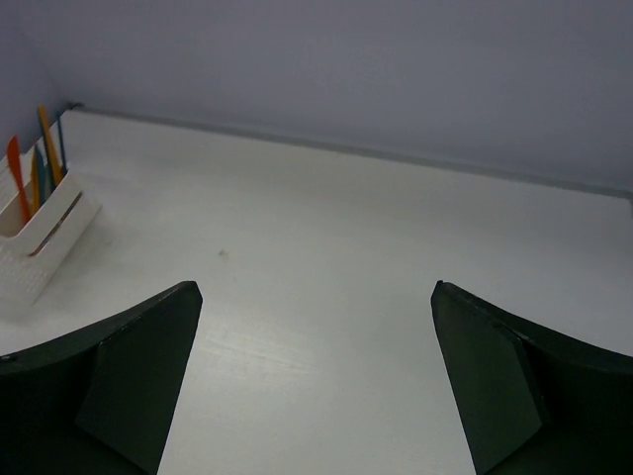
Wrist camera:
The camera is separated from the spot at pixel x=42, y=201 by 52.5 cm.
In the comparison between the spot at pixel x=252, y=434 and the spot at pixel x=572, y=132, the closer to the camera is the spot at pixel x=252, y=434.
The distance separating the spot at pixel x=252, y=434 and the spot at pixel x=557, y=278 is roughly 46.6 cm.
